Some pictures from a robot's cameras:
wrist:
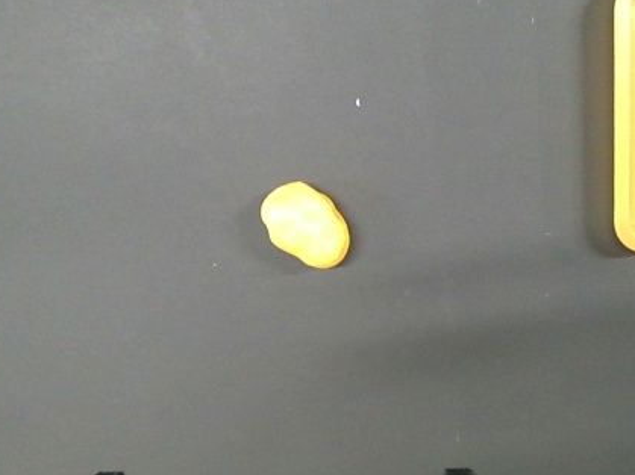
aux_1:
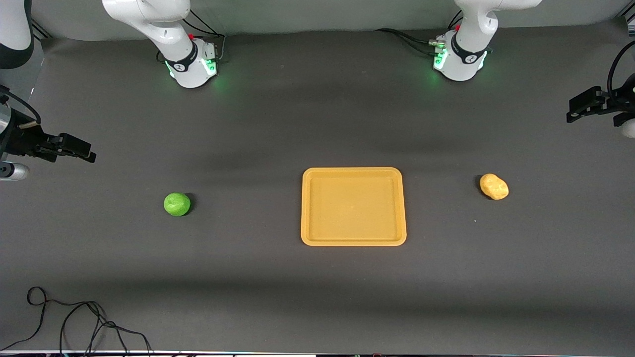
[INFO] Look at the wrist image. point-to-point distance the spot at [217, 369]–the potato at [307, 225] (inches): 8.1
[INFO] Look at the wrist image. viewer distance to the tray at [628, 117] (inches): 21.8
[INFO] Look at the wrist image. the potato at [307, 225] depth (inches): 21.9
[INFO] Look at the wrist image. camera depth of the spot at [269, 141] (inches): 23.3
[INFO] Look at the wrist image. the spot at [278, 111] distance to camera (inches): 23.1
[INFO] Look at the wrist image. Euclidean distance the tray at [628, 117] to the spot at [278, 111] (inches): 13.0
